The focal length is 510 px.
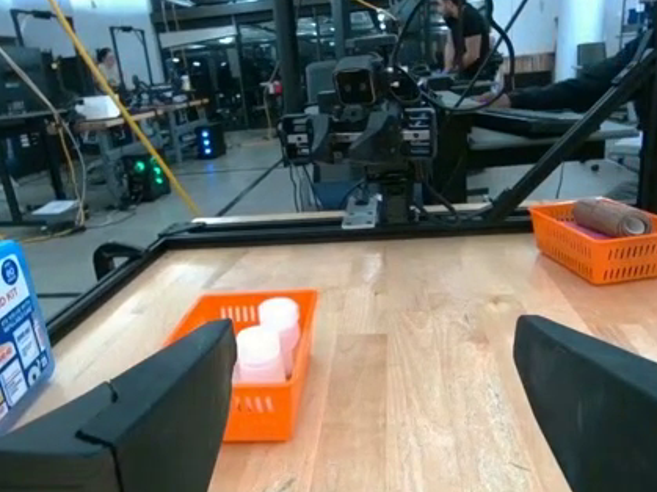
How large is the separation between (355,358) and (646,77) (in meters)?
0.548

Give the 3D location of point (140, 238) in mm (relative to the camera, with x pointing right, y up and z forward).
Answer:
(-1410, 52, 3809)

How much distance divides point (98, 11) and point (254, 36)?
60.07 inches

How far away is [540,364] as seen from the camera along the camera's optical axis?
0.096m

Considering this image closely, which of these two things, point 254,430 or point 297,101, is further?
point 297,101

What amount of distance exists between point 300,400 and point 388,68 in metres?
0.416

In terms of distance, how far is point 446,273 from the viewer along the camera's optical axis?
0.627 m

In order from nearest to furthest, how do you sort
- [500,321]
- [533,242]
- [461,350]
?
[461,350] < [500,321] < [533,242]

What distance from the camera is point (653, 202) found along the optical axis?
70.6 centimetres

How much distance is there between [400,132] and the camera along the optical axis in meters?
0.567

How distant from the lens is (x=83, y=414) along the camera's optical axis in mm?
65

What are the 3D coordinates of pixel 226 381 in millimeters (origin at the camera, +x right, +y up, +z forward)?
(-20, -26, 99)

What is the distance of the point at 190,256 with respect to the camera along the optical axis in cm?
77.9

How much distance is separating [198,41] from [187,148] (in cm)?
108.7

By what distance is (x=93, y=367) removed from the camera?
488 mm

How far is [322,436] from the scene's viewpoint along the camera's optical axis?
0.367 m

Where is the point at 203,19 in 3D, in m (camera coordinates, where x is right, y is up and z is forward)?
(-1.266, 2.289, 5.112)

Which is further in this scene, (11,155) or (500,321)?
(11,155)

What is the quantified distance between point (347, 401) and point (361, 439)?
0.044 metres

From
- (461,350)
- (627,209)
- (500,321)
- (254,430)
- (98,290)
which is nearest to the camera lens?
(254,430)

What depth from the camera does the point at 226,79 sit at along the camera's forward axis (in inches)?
206.57

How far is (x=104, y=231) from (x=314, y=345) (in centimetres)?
400.3
